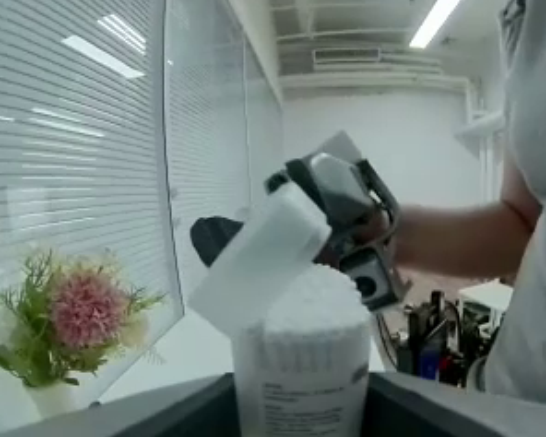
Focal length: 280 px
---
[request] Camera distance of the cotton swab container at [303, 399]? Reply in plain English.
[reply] The distance between the lens and the cotton swab container at [303, 399] is 8 cm.
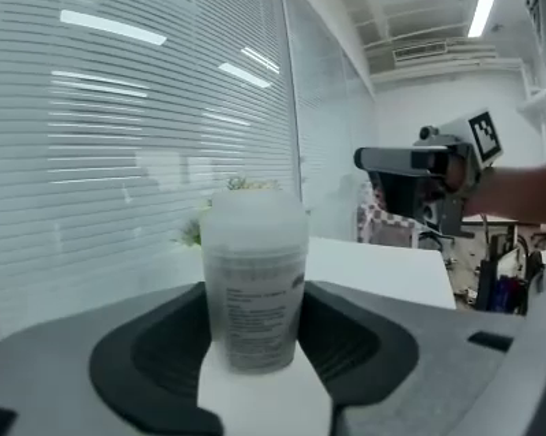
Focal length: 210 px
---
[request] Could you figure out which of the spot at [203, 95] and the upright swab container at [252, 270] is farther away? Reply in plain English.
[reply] Depth comparison of the spot at [203, 95] and the upright swab container at [252, 270]: the farther is the spot at [203, 95].
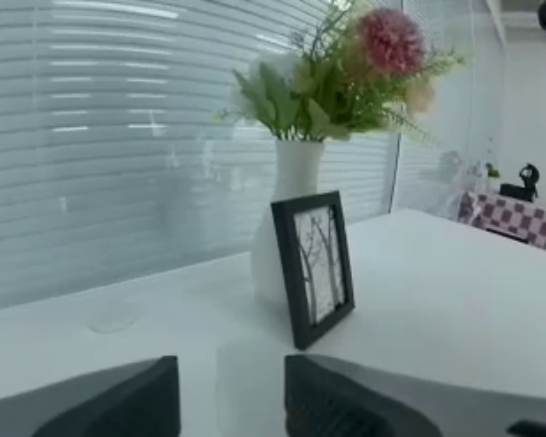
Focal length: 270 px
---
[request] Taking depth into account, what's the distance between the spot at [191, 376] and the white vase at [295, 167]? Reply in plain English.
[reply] The distance of the spot at [191, 376] from the white vase at [295, 167] is about 25 cm.
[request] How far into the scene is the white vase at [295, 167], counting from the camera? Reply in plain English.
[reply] From where the picture was taken, the white vase at [295, 167] is about 31 cm away.
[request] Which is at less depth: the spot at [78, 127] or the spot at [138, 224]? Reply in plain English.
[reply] Comparing the spot at [78, 127] and the spot at [138, 224], the smaller distance from the camera belongs to the spot at [78, 127].
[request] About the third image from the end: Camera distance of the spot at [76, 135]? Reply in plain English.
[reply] The camera is separated from the spot at [76, 135] by 53 cm.
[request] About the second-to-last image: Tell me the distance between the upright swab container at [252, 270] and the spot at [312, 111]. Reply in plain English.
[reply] Measured in 3D, the distance from the upright swab container at [252, 270] to the spot at [312, 111] is 119 cm.
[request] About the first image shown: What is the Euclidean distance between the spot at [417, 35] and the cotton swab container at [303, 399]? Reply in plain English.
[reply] The distance separating the spot at [417, 35] and the cotton swab container at [303, 399] is roughly 354 cm.
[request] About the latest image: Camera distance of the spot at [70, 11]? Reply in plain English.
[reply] The image puts the spot at [70, 11] at a depth of 24 cm.
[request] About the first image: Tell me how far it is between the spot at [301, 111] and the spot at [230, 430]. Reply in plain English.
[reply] The actual distance between the spot at [301, 111] and the spot at [230, 430] is close to 430 cm.
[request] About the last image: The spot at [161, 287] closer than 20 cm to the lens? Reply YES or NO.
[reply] NO
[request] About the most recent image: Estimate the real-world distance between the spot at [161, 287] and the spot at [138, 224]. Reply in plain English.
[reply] The direct distance between the spot at [161, 287] and the spot at [138, 224] works out to 10 cm.
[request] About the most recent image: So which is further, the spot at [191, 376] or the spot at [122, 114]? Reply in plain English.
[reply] Of the spot at [191, 376] and the spot at [122, 114], the camera is farther from the spot at [122, 114].
